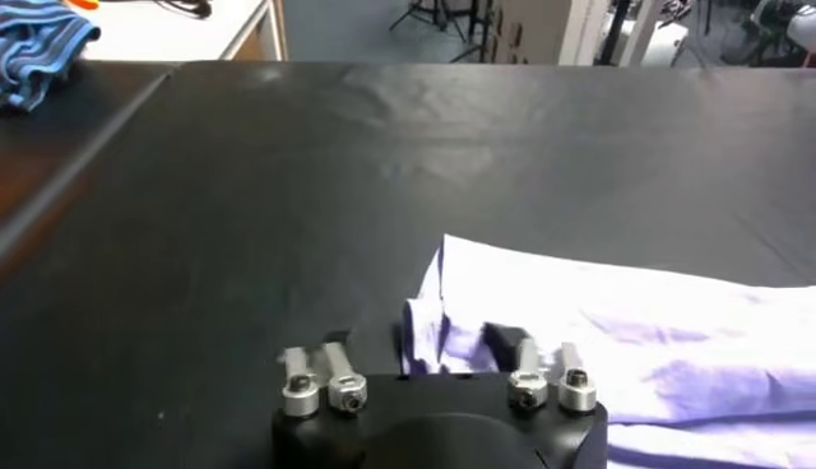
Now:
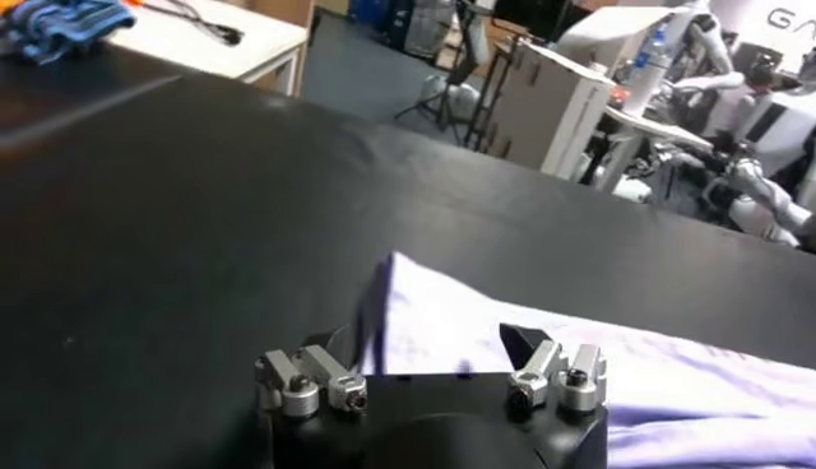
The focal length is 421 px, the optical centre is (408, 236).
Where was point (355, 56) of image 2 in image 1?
out of view
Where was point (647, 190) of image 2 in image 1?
[683, 33]
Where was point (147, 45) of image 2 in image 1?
[122, 51]
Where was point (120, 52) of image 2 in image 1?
[100, 69]
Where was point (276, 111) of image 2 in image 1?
[272, 83]
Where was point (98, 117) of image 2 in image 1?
[106, 153]
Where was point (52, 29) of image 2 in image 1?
[26, 69]
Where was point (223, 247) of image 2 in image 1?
[270, 262]
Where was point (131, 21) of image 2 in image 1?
[96, 31]
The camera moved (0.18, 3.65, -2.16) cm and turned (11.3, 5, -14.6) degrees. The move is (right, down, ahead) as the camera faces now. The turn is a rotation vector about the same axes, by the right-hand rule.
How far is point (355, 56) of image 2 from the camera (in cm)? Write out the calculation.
In image 1: out of view, so can't triangulate
Estimated depth ≈ 484.1 cm
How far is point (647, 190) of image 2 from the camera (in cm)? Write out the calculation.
In image 1: (683, 33)
Lens distortion: small
Without the rotation = (683, 33) rotated by (-11.3, -5, 14.6) degrees = (648, 196)
Disparity in y = 196 - 190 = 6 px, too small to triangulate
Estimated depth ≈ 286.0 cm
